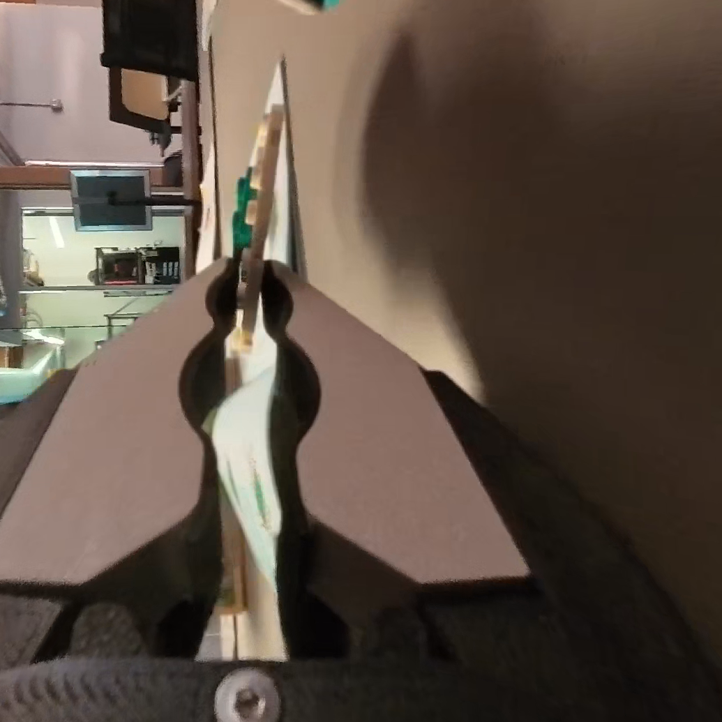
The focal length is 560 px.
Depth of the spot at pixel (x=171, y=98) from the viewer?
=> 256.5 centimeters
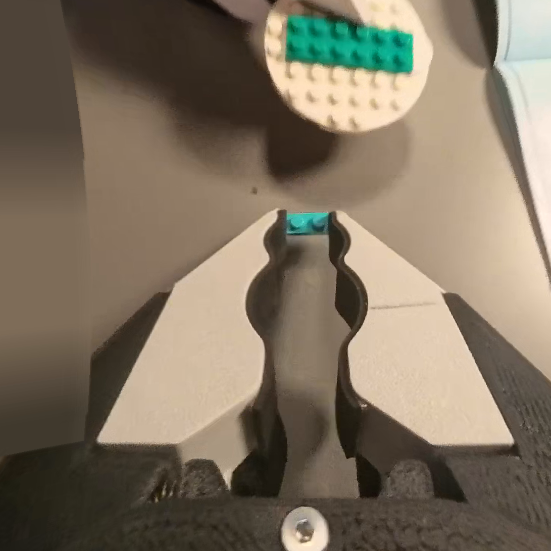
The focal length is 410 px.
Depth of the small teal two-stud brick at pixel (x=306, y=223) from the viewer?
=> 15.0 centimeters
